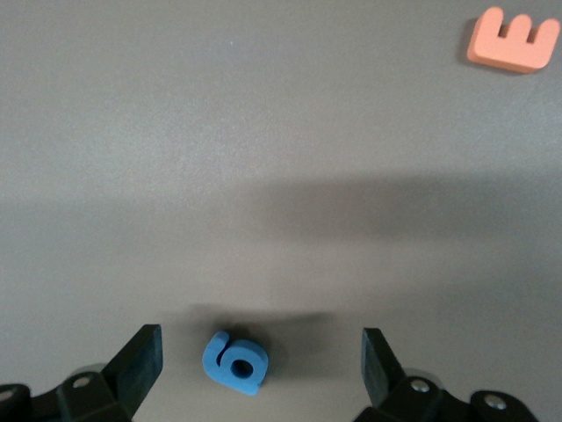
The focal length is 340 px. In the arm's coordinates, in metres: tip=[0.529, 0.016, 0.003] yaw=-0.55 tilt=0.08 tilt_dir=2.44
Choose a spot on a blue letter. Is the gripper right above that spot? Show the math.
Blue letter: at (235, 362)
Spot straight below the gripper: (265, 333)
Error right in the image ≈ -0.016 m
Error up in the image ≈ -0.014 m
Image right, in the arm's axes = (cos(yaw), sin(yaw)) = (cos(-0.55), sin(-0.55)) = (0.853, -0.523)
Image up, in the arm's axes = (-sin(yaw), cos(yaw)) = (0.523, 0.853)
Move = error right × image right + error up × image up = -0.016 × (0.853, -0.523) + (-0.014) × (0.523, 0.853) = (-0.021, -0.004) m
Goal = tip + move = (0.529, 0.016) + (-0.021, -0.004) = (0.508, 0.012) m
Length of the move = √((-0.021)² + (-0.004)²) = 0.021 m
Lined up (within 0.02 m)? 0.021 ≥ 0.02, so no
